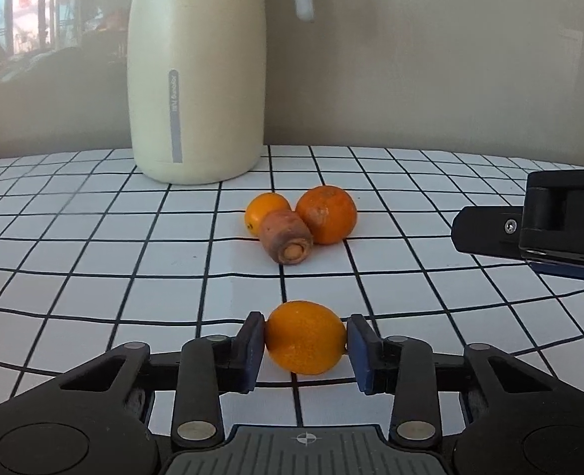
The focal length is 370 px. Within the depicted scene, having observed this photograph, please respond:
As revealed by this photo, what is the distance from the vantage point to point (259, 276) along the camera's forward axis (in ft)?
0.751

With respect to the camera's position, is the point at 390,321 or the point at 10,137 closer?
the point at 390,321

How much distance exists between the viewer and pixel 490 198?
13.55 inches

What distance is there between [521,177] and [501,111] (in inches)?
4.46

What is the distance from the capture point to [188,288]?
217mm

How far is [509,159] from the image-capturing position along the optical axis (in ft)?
1.492

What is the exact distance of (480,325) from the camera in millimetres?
197

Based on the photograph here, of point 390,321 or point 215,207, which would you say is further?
point 215,207

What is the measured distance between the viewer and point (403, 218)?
0.978 feet

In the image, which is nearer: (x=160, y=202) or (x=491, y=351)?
(x=491, y=351)

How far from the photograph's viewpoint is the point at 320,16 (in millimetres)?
380

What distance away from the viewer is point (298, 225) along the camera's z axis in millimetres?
232

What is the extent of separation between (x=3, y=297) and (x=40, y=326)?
47 millimetres

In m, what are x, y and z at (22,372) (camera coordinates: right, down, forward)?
(-0.141, 0.070, 0.148)

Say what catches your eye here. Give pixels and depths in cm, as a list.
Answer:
- jug (200, 36): 26.4 cm
- checked counter (57, 247): 24.0 cm

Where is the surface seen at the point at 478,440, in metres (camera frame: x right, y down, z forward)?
(0.033, 0.036, 0.054)

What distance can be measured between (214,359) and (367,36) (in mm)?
418

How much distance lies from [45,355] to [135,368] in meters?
0.127
